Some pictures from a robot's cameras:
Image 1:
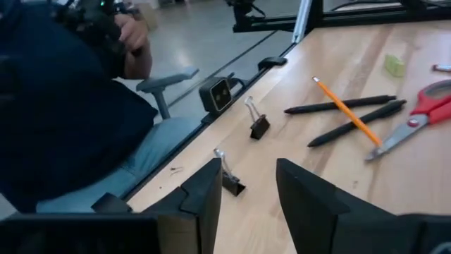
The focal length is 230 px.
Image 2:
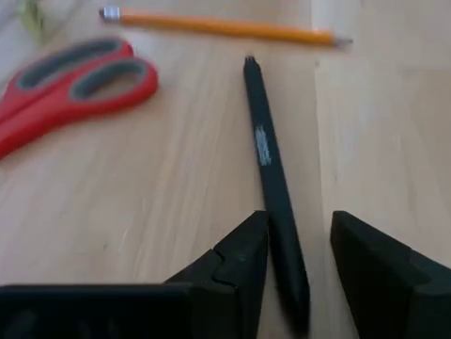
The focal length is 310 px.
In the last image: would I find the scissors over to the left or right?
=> left
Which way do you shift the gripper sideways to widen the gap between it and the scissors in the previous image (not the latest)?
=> left
